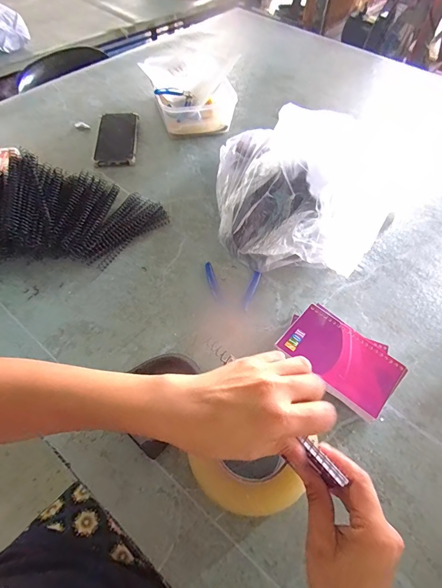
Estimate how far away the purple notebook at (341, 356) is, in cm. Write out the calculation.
Opposite edges: (293, 321), (391, 395)
Physical size parallel to the image plane ≈ 14.4 cm
Size in pixels = √((391 − 293)² + (395 − 321)²) = 123 px
Focal length ≈ 340 px
Depth = focal length × physical size ÷ size in pixels = 340 × 14.4 ÷ 123 = 39.8 cm
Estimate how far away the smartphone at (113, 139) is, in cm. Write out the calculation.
Opposite edges: (116, 113), (116, 166)
Physical size parallel to the image plane ≈ 10.9 cm
Size in pixels = 166 − 113 = 53 px
Depth = focal length × physical size ÷ size in pixels = 340 × 10.9 ÷ 53 = 69.9 cm
